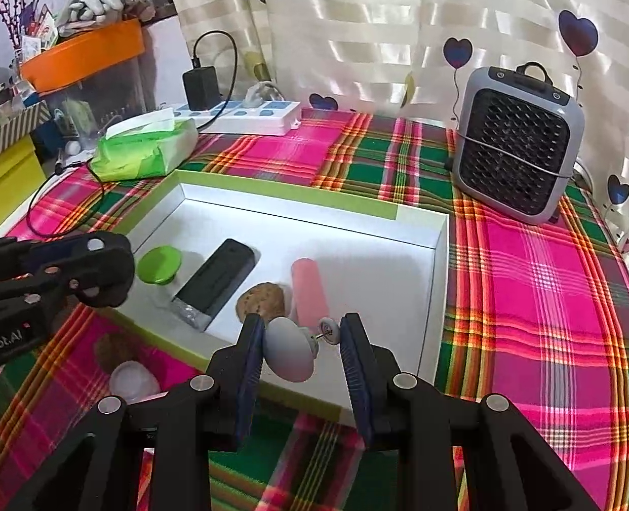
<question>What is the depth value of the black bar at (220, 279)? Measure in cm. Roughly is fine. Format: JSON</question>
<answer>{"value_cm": 20}</answer>
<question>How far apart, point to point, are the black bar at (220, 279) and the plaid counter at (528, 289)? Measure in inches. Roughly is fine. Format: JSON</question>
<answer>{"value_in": 9}</answer>
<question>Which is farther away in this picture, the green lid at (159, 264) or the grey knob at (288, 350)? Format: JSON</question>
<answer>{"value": "green lid"}</answer>
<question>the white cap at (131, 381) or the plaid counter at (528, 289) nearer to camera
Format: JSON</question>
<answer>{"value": "white cap"}</answer>
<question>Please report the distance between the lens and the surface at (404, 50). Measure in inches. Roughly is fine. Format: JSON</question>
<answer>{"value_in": 14}</answer>
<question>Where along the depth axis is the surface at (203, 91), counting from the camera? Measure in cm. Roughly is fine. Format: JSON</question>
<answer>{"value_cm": 40}</answer>
